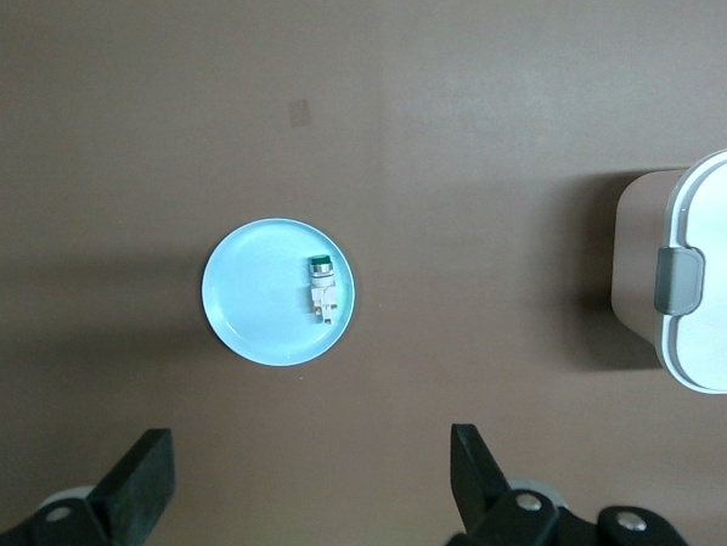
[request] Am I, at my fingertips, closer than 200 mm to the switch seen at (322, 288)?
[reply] nope
